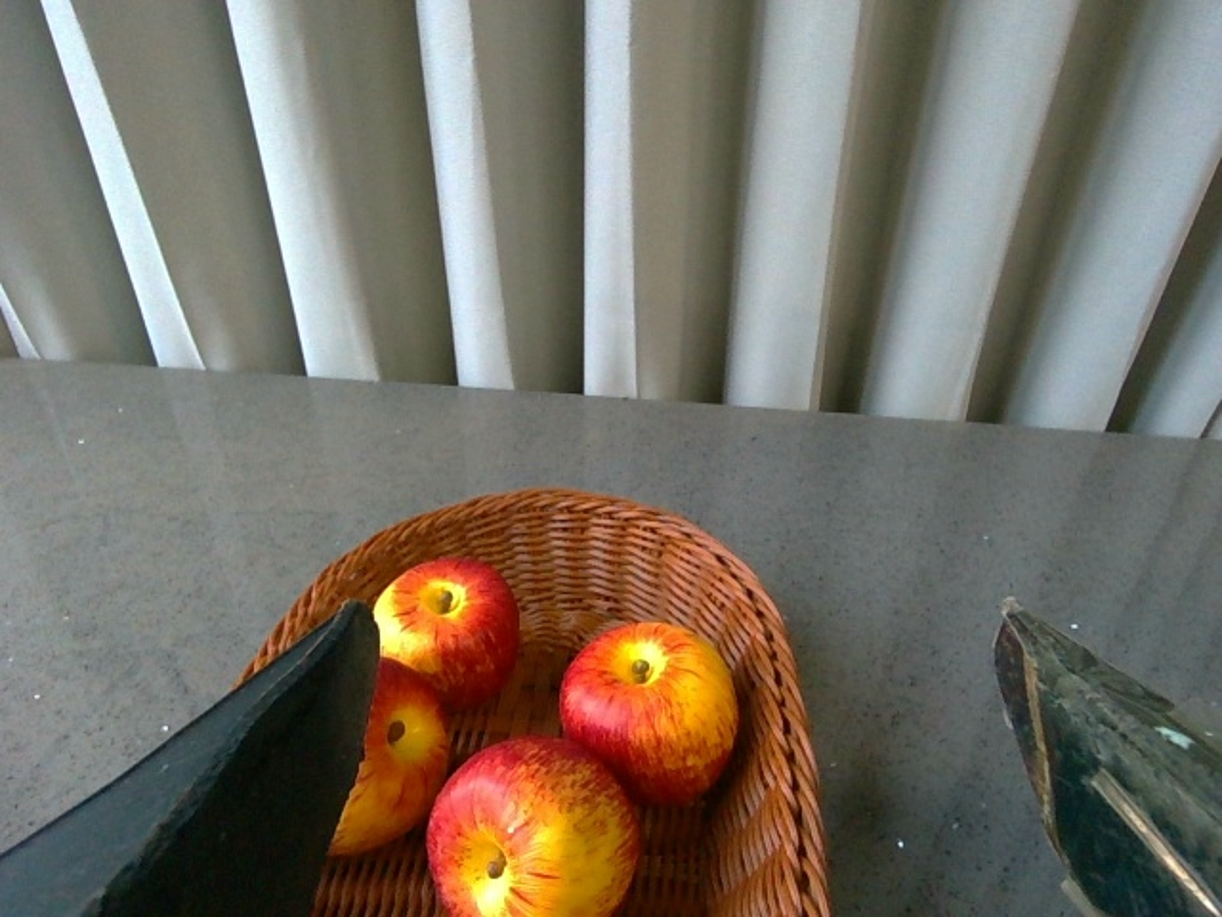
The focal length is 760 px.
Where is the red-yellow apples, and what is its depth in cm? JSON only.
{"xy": [652, 705], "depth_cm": 29.0}
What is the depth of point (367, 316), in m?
0.67
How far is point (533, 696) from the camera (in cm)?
37.9
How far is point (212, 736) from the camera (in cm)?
7.2
